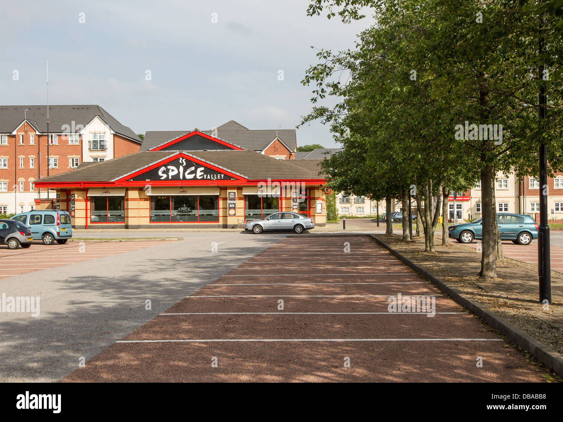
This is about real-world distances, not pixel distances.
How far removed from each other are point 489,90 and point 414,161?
2229mm

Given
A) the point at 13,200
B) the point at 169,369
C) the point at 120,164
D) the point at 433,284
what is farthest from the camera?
the point at 13,200

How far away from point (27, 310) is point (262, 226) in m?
25.9

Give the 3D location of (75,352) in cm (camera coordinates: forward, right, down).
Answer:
(566, -249, 171)

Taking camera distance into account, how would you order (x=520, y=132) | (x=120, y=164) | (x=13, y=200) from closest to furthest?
(x=520, y=132), (x=120, y=164), (x=13, y=200)

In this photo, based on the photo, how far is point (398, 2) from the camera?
11439 millimetres

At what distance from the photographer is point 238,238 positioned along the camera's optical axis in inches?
1152

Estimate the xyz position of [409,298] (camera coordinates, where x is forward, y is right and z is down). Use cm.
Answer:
(917, 252, 171)

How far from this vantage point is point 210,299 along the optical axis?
9062 mm

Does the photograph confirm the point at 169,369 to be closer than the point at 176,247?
Yes

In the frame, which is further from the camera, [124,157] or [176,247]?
[124,157]

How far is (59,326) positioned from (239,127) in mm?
62981

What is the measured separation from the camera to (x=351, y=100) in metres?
20.7

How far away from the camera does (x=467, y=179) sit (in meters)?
13.4

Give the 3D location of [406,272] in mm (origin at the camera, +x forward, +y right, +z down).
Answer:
(13033, 3483, 1716)

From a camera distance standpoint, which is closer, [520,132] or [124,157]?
[520,132]

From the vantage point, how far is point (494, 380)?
4.68 meters

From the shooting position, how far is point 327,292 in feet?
32.5

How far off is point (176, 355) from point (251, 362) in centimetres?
94

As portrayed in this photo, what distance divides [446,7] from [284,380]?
7897 mm

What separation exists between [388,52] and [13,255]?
16.5 m

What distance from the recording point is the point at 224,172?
127 feet

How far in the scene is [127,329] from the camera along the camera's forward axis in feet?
22.1
